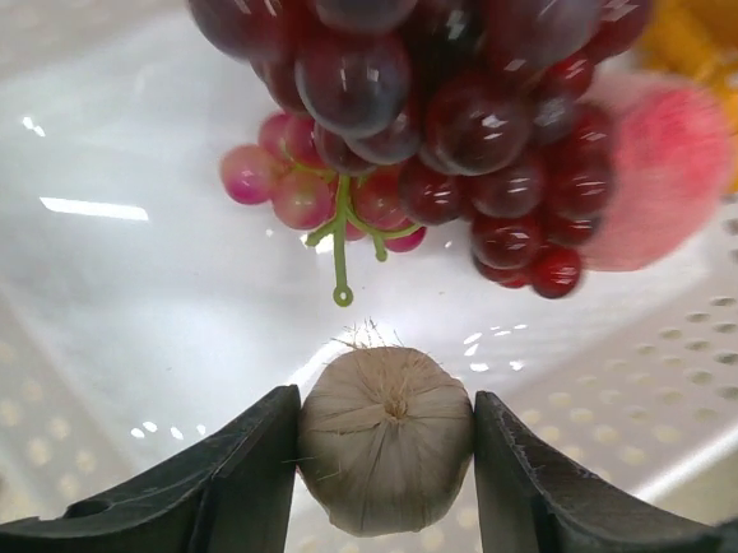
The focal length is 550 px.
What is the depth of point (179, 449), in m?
0.216
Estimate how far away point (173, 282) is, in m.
0.201
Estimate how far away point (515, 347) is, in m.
0.246
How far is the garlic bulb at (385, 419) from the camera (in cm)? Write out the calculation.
Actual span: about 4.4 cm
Opposite edges: (385, 347), (385, 533)
Span in pixels = 533 - 347 = 186 px
Depth = focal length * actual span / span in pixels = 550 * 4.4 / 186 = 13.0 cm
